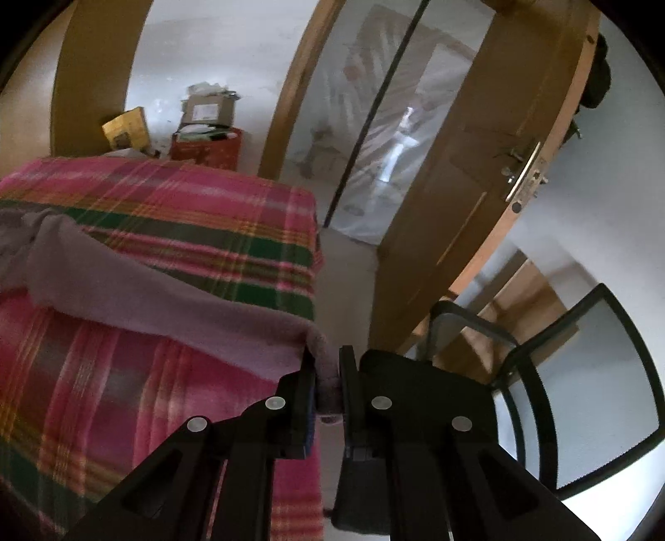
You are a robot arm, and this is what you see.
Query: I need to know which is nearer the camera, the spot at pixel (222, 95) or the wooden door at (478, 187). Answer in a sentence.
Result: Between the spot at pixel (222, 95) and the wooden door at (478, 187), the lens is nearest to the wooden door at (478, 187).
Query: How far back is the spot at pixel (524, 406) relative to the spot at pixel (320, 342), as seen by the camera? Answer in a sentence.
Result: The depth gap between the spot at pixel (320, 342) and the farther spot at pixel (524, 406) is 395 millimeters.
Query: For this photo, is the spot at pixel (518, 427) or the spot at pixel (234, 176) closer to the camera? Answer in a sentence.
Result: Comparing how far the spot at pixel (518, 427) and the spot at pixel (234, 176) are from the camera, the nearer is the spot at pixel (234, 176).
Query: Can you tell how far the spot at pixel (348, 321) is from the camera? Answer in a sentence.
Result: The distance between the lens and the spot at pixel (348, 321) is 1222 millimeters.
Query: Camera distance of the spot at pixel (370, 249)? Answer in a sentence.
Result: The camera is separated from the spot at pixel (370, 249) by 1759 millimeters.
